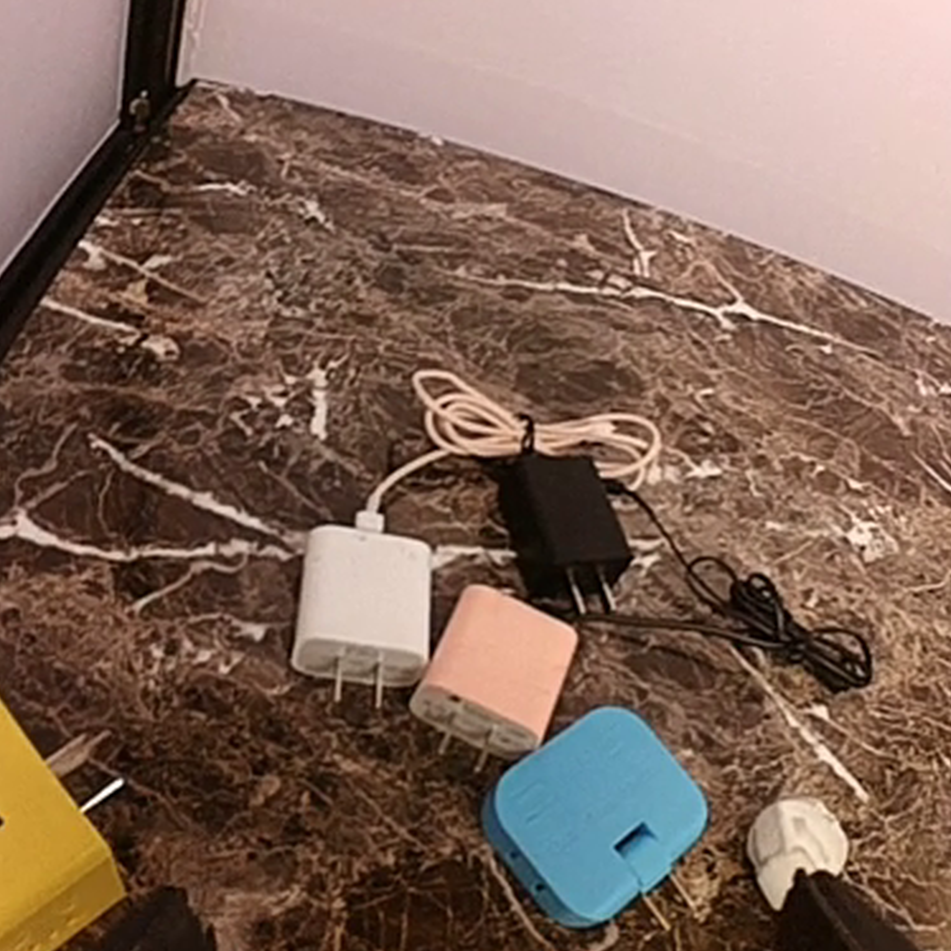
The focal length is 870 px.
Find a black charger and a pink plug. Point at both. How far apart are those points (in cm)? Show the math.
Black charger: at (560, 517), depth ≈ 31.5 cm
Pink plug: at (497, 670), depth ≈ 26.6 cm
Difference in the image plane ≈ 5.1 cm
Depth difference = 31.5 − 26.6 = 4.9 cm
Total distance = √(difference in the image plane² + depth difference²) = √(5.1² + 4.9²) = 7.1 cm
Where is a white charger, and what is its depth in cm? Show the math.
Position in the image: (359, 606)
Opposite edges: (299, 590), (431, 601)
Size in the image = √((431 − 299)² + (601 − 590)²) = 132 px
True size ≈ 4.2 cm
Depth = focal length × true size / size in the image = 870 × 4.2 / 132 = 27.7 cm
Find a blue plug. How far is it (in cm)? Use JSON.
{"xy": [593, 814], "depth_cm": 25.4}
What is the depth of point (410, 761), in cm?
26.6
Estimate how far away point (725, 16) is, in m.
0.476
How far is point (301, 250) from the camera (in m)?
0.409
